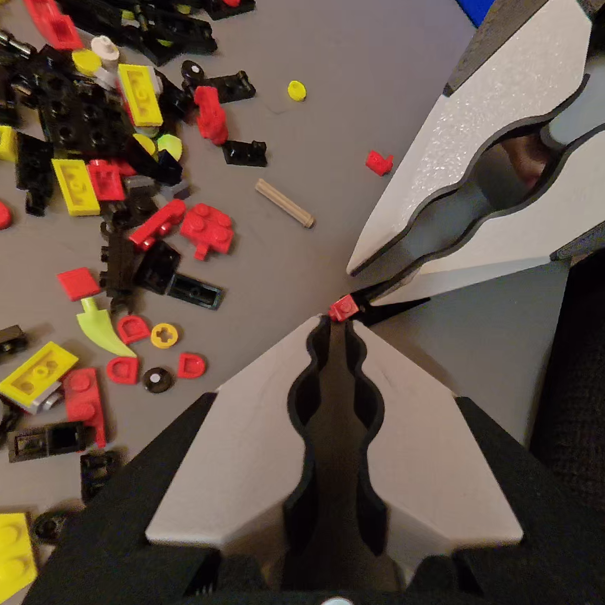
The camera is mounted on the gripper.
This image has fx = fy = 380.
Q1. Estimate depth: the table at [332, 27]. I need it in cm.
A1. about 21.5 cm

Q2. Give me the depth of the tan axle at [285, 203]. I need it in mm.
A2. about 161 mm

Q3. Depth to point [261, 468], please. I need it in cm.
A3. about 7.3 cm

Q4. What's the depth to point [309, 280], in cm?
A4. about 15.9 cm

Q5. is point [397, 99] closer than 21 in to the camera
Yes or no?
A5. yes

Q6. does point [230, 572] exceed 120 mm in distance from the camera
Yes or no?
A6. no

